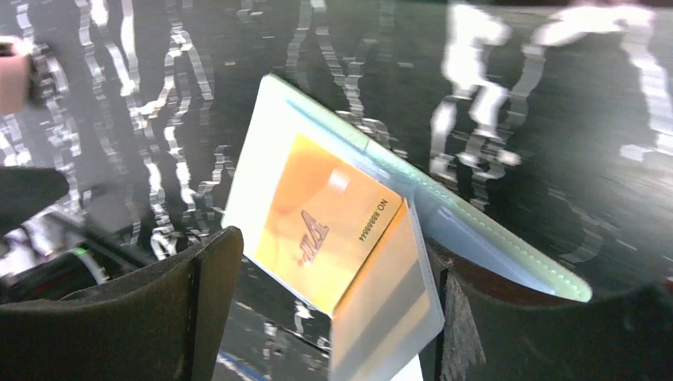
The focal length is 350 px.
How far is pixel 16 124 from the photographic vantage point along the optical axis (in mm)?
327

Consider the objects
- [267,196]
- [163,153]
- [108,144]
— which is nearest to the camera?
[267,196]

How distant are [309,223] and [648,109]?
130 mm

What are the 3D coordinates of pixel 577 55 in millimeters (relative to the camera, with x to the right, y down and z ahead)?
(73, -42, 103)

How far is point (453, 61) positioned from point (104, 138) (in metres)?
0.26

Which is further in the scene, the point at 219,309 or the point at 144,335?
the point at 219,309

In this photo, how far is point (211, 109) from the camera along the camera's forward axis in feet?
0.62

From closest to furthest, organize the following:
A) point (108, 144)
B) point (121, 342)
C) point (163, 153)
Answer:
1. point (121, 342)
2. point (163, 153)
3. point (108, 144)

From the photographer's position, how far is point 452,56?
12.0 cm

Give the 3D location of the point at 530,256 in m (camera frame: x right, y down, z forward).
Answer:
(0.073, 0.024, 0.128)

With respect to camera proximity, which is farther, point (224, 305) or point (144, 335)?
point (224, 305)

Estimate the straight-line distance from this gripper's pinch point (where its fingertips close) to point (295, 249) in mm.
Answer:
33

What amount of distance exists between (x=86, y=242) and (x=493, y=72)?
0.38m

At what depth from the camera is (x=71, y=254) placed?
12.57 inches

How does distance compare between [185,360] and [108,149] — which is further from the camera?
[108,149]

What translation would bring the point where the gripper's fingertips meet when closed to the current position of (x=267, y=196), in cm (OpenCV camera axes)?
(-2.8, -1.6, 2.8)

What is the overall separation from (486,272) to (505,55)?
0.07m

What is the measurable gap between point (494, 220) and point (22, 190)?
0.770 feet

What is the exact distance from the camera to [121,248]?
31.1 centimetres

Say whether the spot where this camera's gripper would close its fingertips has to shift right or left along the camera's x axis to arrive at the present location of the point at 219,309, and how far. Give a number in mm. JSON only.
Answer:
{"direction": "left", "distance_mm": 34}

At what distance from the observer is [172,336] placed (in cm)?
8.7

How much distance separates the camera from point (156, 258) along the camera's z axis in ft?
0.93

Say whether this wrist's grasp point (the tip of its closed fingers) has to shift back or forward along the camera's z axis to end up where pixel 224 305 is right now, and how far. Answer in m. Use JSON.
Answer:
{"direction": "back", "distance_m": 0.022}

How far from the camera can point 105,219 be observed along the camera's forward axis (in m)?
0.30

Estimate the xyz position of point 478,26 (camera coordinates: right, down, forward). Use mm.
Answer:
(47, -56, 113)

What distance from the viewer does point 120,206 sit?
11.13 inches

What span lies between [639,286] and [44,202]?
276 millimetres
